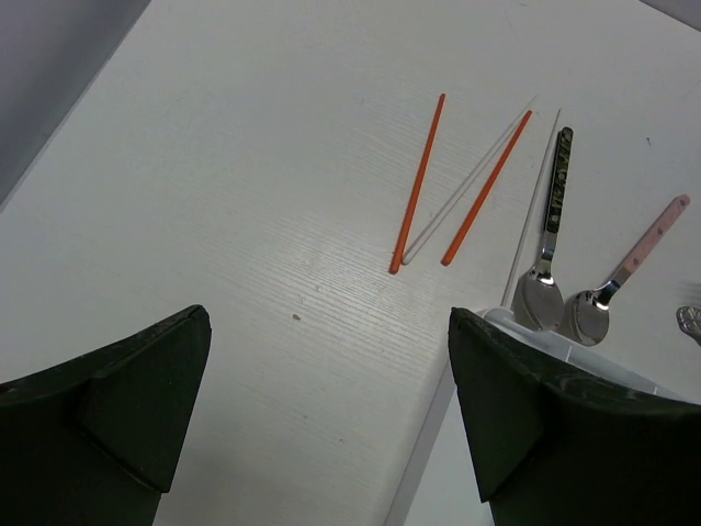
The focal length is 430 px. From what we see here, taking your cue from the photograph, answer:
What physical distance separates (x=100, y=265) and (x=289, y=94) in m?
0.223

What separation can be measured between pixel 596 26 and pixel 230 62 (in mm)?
397

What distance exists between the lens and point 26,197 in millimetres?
345

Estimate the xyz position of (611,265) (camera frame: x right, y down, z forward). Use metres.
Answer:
(0.249, 0.002, 0.413)

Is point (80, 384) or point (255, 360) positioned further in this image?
point (255, 360)

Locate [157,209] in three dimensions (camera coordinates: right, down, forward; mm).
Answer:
(-163, -45, 359)

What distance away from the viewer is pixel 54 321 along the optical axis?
1.071 feet

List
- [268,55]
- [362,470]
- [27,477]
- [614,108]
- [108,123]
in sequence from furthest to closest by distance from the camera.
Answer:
[614,108]
[268,55]
[108,123]
[362,470]
[27,477]

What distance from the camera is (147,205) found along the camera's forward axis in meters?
0.358

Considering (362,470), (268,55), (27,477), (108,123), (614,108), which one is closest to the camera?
(27,477)

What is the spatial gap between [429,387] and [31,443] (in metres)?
0.326

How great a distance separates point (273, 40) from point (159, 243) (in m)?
0.224

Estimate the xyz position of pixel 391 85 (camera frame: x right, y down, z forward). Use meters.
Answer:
(0.039, -0.173, 0.421)

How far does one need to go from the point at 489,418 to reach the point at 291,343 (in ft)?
0.852

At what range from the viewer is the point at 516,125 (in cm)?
43.2

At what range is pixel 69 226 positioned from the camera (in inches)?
13.56

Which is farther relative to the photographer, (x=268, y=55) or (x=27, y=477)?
(x=268, y=55)

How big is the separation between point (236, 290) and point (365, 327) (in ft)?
0.367

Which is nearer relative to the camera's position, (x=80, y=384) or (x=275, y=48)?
(x=80, y=384)

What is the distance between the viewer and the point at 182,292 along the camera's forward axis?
0.346m

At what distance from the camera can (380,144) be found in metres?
0.404

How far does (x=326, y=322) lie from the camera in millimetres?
359

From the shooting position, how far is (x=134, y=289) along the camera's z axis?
341 millimetres
